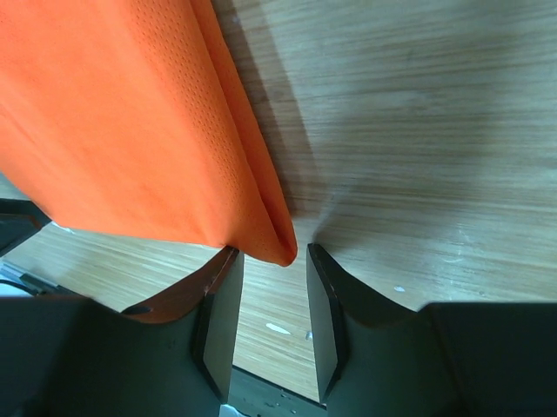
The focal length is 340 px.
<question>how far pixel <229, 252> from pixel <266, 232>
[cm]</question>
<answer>Around 1.6 centimetres, point to point.</answer>
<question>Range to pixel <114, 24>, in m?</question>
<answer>It's roughly 0.105 metres from the lens.</answer>
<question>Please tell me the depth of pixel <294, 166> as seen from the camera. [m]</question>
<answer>Looks like 0.126 metres.</answer>
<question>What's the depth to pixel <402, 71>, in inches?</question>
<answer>It's roughly 3.5 inches from the lens.</answer>
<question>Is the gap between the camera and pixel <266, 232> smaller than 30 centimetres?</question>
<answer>Yes</answer>
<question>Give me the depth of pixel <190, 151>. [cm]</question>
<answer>Estimated at 12.2 centimetres.</answer>
